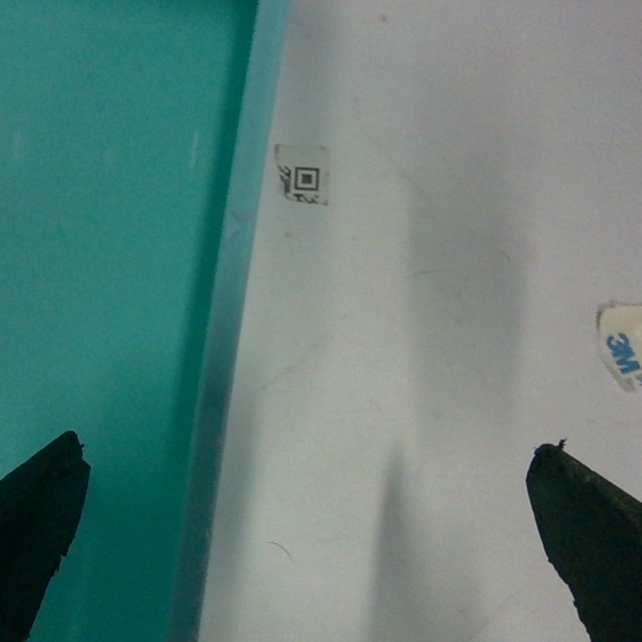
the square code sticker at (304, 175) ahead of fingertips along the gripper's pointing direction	108 millimeters
